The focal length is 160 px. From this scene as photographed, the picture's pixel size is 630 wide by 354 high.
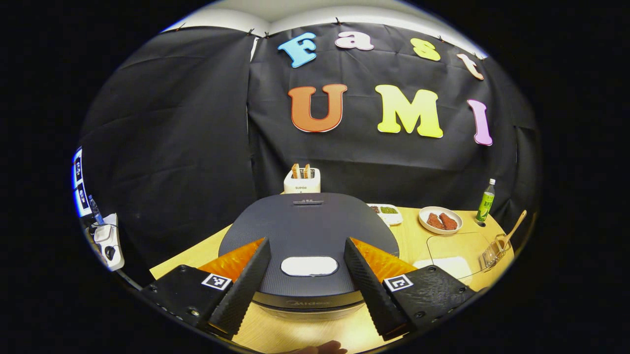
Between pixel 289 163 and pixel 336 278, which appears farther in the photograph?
pixel 289 163

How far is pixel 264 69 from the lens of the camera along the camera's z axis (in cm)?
68.6

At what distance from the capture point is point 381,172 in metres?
0.665

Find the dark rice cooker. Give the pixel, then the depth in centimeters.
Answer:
[308, 223], 19.6 centimeters

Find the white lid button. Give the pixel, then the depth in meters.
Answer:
(309, 266), 0.124 meters

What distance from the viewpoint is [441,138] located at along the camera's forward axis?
535 mm

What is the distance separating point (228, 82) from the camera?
23.99 inches

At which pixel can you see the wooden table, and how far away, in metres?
(197,250), 0.291 metres

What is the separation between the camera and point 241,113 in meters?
0.723

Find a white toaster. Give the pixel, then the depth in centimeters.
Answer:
(302, 181), 47.1 centimeters

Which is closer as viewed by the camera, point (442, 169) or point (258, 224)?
point (258, 224)

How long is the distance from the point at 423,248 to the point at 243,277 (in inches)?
17.54

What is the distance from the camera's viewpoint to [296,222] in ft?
0.643

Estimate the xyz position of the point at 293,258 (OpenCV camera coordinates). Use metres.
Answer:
(-0.020, 0.090, 0.133)

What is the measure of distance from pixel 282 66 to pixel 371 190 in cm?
92.3

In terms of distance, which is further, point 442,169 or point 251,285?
point 442,169

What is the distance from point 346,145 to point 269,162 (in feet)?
1.377

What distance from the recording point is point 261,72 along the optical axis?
690 millimetres

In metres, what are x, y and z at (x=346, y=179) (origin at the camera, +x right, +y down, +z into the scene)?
(0.150, 0.010, 0.717)

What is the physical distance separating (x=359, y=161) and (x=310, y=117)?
0.333 meters

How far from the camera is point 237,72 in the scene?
0.619m
